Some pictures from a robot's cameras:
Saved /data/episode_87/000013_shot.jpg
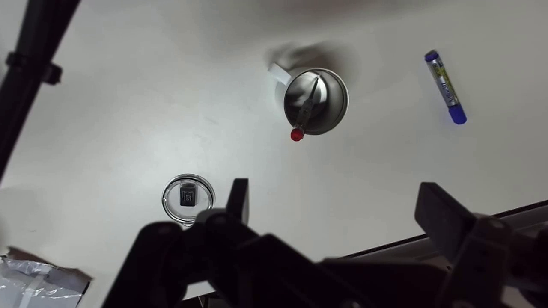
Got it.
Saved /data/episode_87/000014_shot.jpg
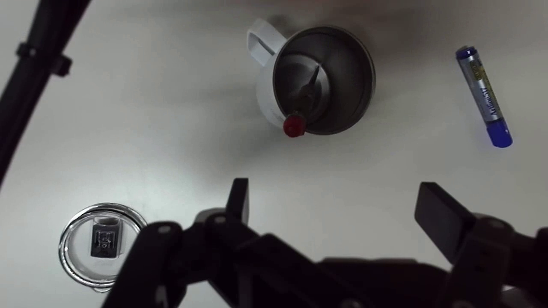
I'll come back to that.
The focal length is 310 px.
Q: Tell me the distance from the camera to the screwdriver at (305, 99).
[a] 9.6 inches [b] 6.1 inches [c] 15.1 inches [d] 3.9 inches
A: [a]
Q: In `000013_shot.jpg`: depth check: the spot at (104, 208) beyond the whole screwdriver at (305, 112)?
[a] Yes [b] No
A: [a]
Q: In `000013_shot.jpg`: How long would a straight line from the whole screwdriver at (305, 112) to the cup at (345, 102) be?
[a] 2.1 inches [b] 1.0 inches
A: [a]
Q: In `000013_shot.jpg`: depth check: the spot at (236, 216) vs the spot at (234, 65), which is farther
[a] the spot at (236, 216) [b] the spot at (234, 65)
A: [b]
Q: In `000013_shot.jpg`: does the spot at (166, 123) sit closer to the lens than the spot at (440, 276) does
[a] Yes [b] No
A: [b]
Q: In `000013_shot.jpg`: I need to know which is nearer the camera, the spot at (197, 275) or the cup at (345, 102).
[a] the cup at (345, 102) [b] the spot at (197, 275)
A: [b]
